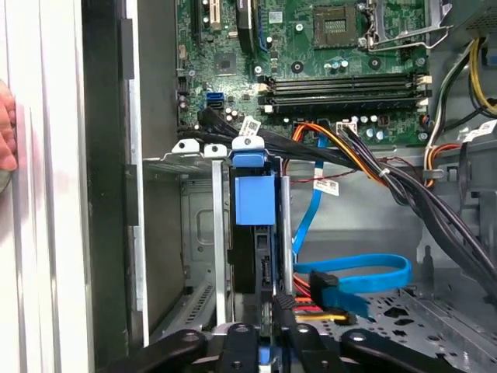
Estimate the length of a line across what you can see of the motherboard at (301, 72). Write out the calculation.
Actual size ≈ 24.2 cm
Opposite edges: (177, 72), (427, 72)
Size in pixels = 427 - 177 = 250 px
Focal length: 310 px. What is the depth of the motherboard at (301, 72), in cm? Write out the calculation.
Distance = focal length * actual size / size in pixels = 310 * 24.2 / 250 = 30.0 cm
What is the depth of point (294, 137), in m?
0.27
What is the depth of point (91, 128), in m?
0.15
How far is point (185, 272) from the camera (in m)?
0.32
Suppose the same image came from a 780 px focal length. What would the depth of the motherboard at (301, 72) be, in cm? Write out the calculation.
Distance = focal length * actual size / size in pixels = 780 * 24.2 / 250 = 75.5 cm
